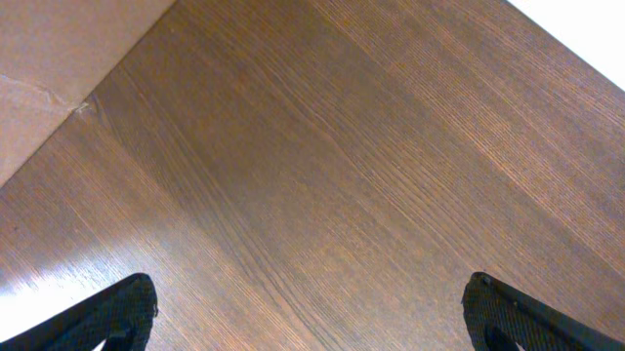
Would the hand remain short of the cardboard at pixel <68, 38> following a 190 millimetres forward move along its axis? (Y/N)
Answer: Y
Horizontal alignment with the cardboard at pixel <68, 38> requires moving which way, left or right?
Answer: Left, judging by the image.
